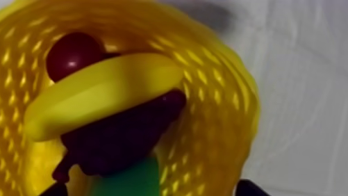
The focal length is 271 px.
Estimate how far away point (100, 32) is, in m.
0.193
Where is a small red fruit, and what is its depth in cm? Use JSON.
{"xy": [74, 54], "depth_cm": 18.5}
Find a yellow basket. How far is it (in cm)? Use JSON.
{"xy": [213, 160], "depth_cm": 20.2}
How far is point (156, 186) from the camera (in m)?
0.228
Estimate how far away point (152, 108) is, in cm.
21.0
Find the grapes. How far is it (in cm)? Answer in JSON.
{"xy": [119, 139], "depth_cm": 20.0}
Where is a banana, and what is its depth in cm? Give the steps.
Position in the image: (106, 90)
Edges: (89, 66), (109, 115)
Size in the image = √((109 − 89)² + (115 − 66)²) = 53 px
Actual size ≈ 3.7 cm
Distance = focal length × actual size / size in the image = 271 × 3.7 / 53 = 18.9 cm
